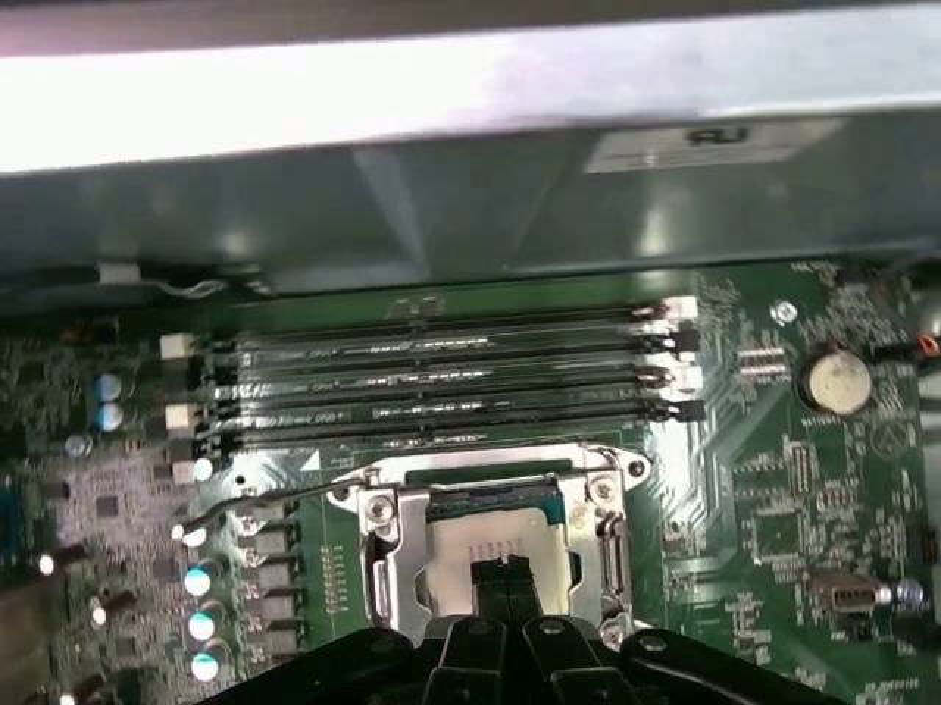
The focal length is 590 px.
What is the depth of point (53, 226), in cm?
10.0
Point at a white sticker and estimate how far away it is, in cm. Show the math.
Location: (746, 143)
Endpoints: (593, 153), (823, 138)
Apparent size = sqrt((823 - 593)**2 + (153 - 138)**2) = 230 px
Actual size ~ 3.1 cm
Depth = focal length * actual size / apparent size = 590 * 3.1 / 230 = 8.0 cm
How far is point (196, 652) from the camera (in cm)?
18.3
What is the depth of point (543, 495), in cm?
18.2
